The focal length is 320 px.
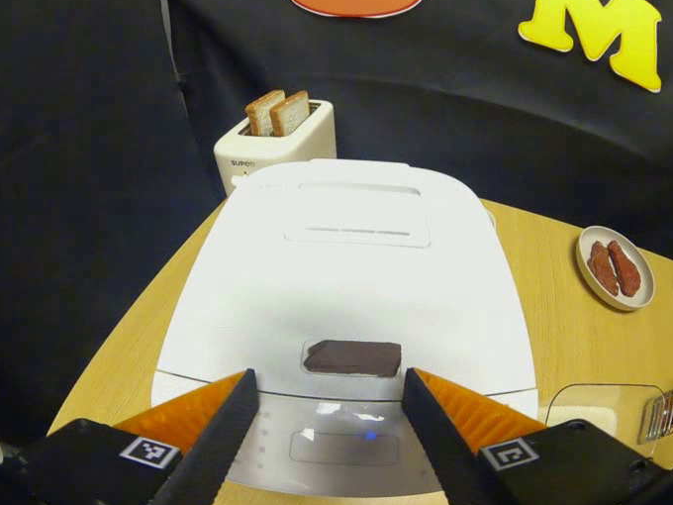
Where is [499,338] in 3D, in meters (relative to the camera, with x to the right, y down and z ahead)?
(0.089, 0.054, 0.152)

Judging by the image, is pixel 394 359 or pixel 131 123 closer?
pixel 394 359

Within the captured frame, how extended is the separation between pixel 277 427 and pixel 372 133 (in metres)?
0.572

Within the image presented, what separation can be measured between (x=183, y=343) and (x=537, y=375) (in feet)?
1.155

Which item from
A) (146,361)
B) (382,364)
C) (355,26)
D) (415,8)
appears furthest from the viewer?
(355,26)

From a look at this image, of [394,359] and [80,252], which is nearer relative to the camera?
[394,359]

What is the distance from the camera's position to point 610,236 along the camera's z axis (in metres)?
0.412

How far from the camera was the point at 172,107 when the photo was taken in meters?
0.555

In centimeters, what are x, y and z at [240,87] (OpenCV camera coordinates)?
(-20.5, -39.0, 55.6)

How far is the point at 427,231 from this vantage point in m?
0.206

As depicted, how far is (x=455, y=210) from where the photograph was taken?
21.9cm

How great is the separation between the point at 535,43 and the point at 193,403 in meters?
0.660

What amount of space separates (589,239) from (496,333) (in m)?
0.437

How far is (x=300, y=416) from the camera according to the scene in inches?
5.31

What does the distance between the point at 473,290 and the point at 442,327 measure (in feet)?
0.111

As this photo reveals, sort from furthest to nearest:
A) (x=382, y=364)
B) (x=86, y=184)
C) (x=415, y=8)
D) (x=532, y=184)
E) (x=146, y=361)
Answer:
(x=532, y=184) → (x=86, y=184) → (x=415, y=8) → (x=146, y=361) → (x=382, y=364)

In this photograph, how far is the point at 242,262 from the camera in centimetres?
19.2

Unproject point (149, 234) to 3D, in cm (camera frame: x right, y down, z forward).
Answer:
(-44.3, -4.6, 65.5)

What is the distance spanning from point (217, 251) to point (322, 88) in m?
0.477

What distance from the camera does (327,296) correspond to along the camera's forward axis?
6.93 inches

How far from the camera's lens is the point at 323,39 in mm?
443

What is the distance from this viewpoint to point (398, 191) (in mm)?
235

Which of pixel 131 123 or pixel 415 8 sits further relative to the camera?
pixel 131 123
